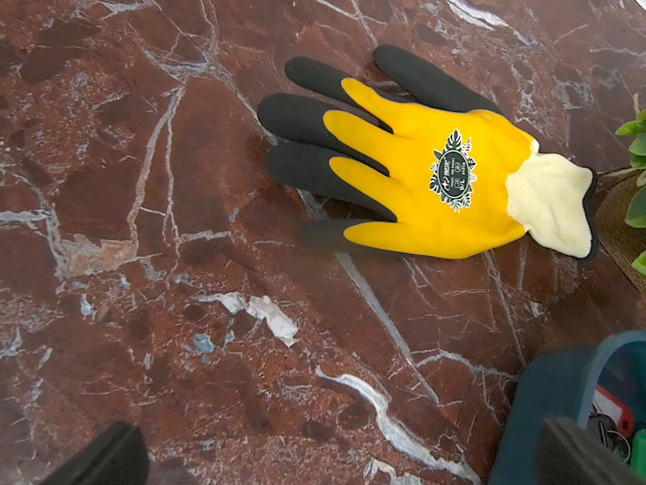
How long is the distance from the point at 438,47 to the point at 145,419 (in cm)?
29.4

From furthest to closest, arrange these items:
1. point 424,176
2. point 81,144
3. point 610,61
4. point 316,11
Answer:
point 610,61, point 316,11, point 424,176, point 81,144

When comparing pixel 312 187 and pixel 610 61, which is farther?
pixel 610 61

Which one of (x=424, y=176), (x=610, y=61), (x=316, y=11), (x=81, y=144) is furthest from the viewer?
(x=610, y=61)

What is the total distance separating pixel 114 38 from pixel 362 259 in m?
0.18

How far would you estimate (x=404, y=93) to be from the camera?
0.28 meters

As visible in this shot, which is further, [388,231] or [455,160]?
[455,160]

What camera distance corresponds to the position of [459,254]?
257mm

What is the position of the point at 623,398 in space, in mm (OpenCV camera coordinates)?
(205, 99, 280)

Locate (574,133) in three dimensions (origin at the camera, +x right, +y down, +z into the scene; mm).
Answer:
(212, -86, 332)

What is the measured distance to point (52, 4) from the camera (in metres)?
0.22

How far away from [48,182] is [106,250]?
0.04 meters

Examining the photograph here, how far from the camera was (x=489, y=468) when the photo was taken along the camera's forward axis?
0.816 feet

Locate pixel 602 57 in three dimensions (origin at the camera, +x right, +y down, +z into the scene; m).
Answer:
(0.264, -0.163, 0.365)

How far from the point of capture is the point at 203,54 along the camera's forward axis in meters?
0.24

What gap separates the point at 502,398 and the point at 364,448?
96 mm

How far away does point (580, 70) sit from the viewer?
13.84 inches

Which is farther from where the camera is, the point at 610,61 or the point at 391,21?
the point at 610,61

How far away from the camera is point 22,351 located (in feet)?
0.62

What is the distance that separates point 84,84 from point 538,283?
30.6 cm

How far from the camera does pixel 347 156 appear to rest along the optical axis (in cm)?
22.9

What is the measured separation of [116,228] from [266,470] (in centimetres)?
13.4

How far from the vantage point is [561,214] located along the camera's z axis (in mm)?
287
